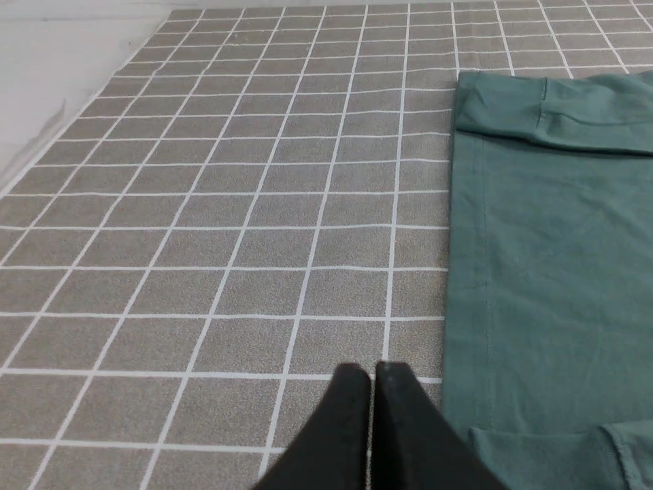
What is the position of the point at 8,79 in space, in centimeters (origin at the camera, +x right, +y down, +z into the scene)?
(-31.3, -16.3, 63.0)

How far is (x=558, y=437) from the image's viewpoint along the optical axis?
250mm

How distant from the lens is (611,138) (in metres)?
0.423

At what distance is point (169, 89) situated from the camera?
570 millimetres

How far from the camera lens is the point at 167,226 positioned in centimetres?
39.7

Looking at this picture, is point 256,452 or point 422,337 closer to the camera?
point 256,452

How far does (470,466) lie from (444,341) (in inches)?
8.79

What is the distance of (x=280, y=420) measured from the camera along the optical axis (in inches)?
10.72

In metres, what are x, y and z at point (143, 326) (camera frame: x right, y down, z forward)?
(-0.096, 0.043, 0.328)

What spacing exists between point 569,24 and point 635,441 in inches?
19.16

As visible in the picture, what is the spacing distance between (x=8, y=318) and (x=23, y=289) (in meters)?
0.023

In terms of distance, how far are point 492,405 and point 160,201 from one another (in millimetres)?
262

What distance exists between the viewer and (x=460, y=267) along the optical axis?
0.339 metres

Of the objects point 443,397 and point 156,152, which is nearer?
point 443,397

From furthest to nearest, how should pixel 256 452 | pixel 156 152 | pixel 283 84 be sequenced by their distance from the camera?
pixel 283 84, pixel 156 152, pixel 256 452

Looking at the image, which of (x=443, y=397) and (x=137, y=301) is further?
(x=137, y=301)

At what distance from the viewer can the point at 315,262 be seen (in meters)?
0.355

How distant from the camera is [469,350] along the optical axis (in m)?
0.291

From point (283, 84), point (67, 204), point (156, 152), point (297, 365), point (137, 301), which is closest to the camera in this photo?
point (297, 365)

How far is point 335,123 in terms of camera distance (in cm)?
49.1

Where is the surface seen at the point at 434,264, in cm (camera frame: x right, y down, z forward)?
(6.1, 1.1, 34.5)

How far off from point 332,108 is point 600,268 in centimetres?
26.4

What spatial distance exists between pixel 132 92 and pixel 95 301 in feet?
0.934
